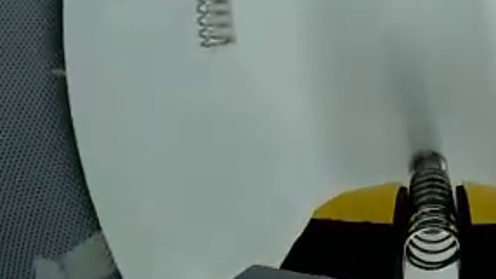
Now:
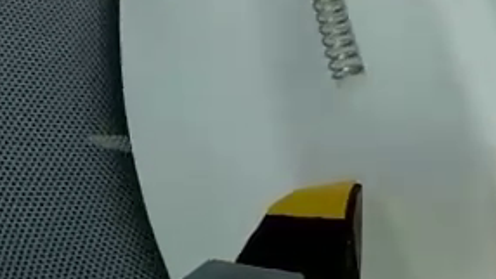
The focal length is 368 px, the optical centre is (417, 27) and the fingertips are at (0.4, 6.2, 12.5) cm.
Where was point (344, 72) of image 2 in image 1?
[212, 42]
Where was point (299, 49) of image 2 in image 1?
[177, 14]
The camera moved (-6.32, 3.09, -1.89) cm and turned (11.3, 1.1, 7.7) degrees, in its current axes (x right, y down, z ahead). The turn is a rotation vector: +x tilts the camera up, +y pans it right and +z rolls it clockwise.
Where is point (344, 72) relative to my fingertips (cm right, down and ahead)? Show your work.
Same point in image 1: (212, 42)
Lens distortion: too large to triangulate
Depth by eye ≈ 17.0 cm
Right of the camera = (x - centre x) · depth / focal length = (344 - 417) · 17.0 / 368 = -3.4 cm
Down from the camera = (y - centre y) · depth / focal length = (72 - 27) · 17.0 / 368 = 2.1 cm
Offset = (right, down, depth) - fingertips = (-3.4, 2.1, 17.0) - (0.4, 6.2, 12.5) = (-3.8, -4.1, 4.5) cm
Is that point where the fingertips would close? no
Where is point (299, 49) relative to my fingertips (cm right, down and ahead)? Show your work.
Same point in image 1: (177, 14)
Lens distortion: too large to triangulate
Depth by eye ≈ 17.4 cm
Right of the camera ≈ -5.8 cm
Down from the camera ≈ 1.1 cm
Offset = (right, down, depth) - fingertips = (-5.8, 1.1, 17.4) - (0.4, 6.2, 12.5) = (-6.2, -5.1, 4.9) cm
Is that point where the fingertips would close? no
